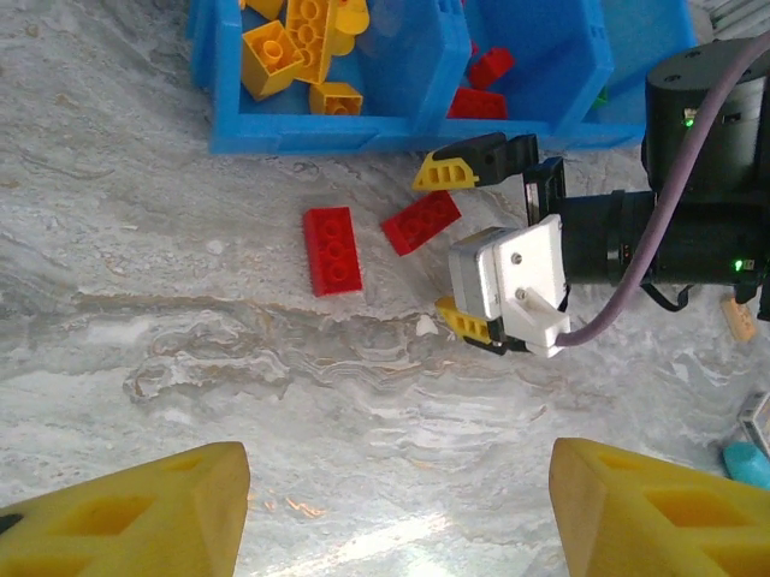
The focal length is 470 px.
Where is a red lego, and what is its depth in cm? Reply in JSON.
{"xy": [330, 241], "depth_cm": 34.8}
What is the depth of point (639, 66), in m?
0.497
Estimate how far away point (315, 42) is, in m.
0.352
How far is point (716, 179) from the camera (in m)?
0.221
